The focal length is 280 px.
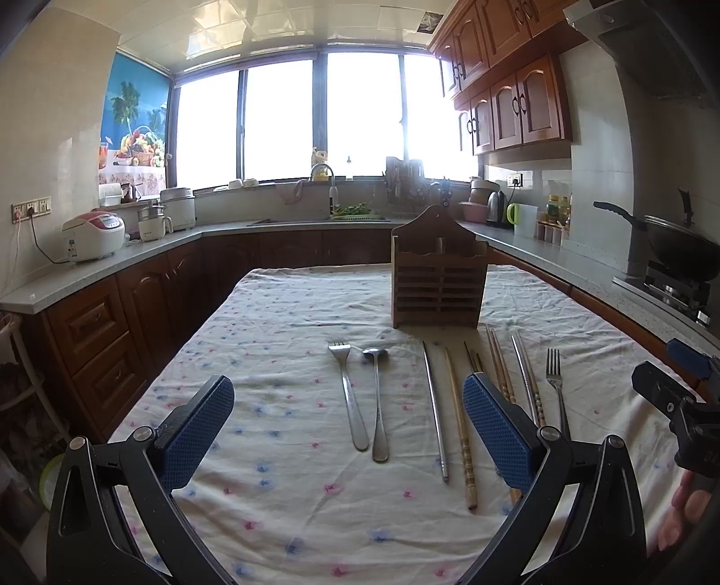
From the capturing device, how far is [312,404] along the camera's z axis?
0.862 feet

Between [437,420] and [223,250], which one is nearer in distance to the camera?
[437,420]

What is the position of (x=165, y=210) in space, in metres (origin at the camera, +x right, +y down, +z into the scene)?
(-1.198, -0.563, 1.499)

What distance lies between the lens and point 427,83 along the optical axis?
5.661 ft

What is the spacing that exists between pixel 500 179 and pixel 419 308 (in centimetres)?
186.8

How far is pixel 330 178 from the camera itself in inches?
71.65

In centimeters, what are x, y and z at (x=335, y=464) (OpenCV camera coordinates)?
(-0.9, 13.6, 19.3)

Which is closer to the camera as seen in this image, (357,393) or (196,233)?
(357,393)

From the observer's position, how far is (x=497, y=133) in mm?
1188

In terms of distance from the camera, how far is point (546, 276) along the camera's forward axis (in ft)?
2.14

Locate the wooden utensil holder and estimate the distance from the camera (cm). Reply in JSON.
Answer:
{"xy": [438, 276], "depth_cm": 38.8}

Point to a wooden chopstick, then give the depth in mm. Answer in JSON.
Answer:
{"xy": [461, 421], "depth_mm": 227}

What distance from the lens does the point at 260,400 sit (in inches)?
10.38

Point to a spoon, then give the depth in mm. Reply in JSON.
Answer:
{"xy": [378, 400], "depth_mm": 266}

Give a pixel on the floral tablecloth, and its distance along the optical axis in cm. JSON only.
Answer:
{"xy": [279, 324], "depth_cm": 43.4}

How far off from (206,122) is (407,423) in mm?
2569

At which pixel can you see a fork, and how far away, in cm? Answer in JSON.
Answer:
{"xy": [348, 396], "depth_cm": 27.4}

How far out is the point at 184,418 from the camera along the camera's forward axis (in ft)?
0.23

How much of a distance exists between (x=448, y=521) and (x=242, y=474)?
0.522 feet

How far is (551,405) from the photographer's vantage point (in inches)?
8.88

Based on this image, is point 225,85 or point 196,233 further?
point 225,85

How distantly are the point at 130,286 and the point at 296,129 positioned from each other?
5.596 feet

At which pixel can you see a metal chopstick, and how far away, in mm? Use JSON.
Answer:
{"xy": [434, 405], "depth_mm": 254}
